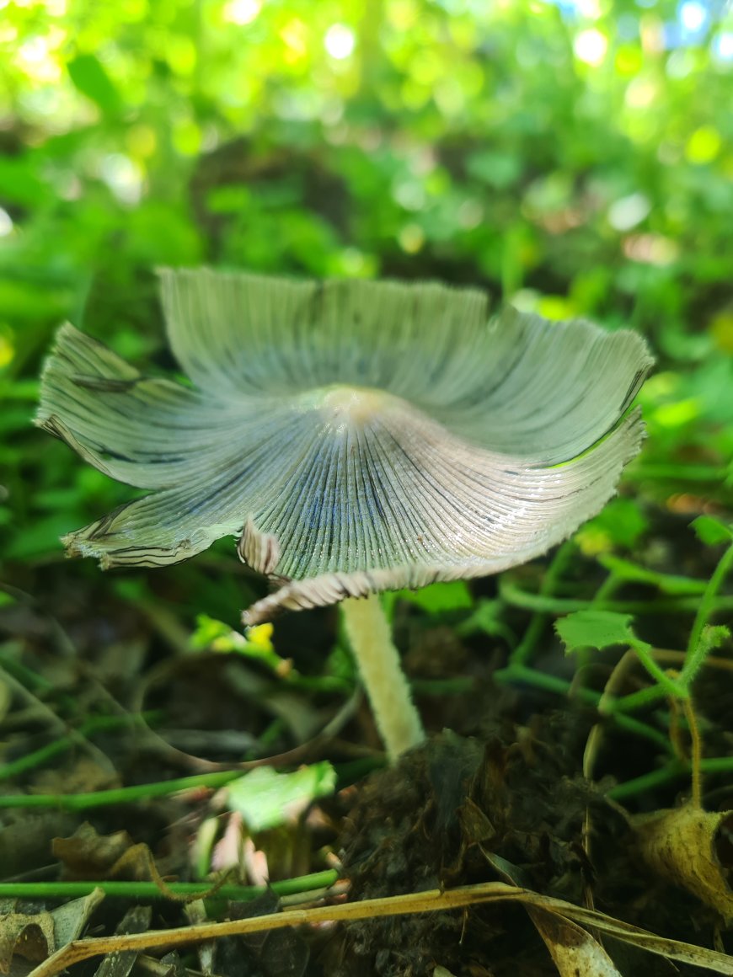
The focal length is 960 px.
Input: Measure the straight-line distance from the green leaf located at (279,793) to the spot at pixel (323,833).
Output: 0.009m
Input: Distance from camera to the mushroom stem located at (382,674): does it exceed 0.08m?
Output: Yes
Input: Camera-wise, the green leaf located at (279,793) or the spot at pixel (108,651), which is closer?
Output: The green leaf located at (279,793)
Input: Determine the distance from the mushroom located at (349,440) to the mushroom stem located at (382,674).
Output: 0.025m
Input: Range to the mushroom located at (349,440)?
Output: 0.102m
